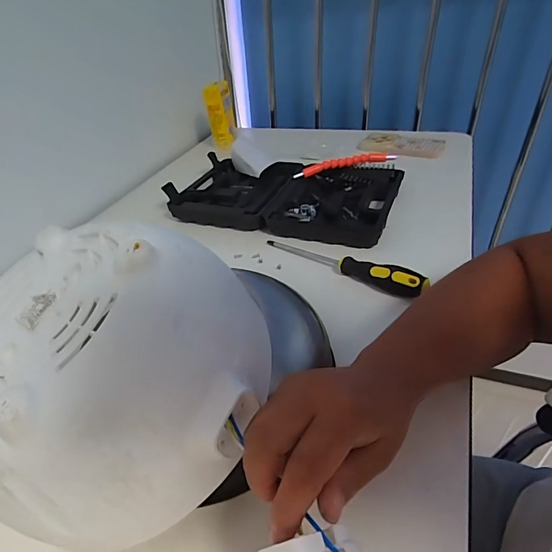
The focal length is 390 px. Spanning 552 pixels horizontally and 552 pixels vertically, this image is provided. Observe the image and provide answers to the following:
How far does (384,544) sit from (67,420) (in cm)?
22.8

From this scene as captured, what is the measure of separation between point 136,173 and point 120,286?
2.921ft

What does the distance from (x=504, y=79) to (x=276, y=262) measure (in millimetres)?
739

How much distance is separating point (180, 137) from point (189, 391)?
35.35 inches

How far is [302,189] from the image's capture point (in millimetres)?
658

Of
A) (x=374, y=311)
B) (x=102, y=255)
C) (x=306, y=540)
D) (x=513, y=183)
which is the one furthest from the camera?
(x=513, y=183)

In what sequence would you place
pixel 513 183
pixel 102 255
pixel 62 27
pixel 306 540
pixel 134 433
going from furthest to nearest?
pixel 513 183 > pixel 62 27 > pixel 102 255 > pixel 134 433 > pixel 306 540

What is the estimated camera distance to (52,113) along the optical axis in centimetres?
83.8

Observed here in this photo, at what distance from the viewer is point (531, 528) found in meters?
0.35

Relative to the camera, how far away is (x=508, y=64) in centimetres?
87.5

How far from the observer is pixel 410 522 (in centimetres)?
27.2

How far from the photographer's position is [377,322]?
45.8 centimetres

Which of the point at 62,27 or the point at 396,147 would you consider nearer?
the point at 62,27

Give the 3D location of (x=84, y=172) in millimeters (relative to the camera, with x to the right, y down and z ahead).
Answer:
(-485, -261, 971)

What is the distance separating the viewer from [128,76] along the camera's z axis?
780mm

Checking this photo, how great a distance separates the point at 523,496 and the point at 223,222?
1.627 ft

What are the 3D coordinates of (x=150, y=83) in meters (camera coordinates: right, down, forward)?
(-0.264, -0.400, 0.819)

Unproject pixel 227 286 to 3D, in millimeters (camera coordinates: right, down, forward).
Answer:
(-37, 8, 291)

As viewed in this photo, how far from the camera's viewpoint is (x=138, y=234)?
0.25 metres

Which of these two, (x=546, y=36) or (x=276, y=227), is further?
(x=546, y=36)

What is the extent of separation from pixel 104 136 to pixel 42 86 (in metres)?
0.16

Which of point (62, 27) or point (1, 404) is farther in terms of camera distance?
point (62, 27)

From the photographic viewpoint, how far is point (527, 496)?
1.291 ft
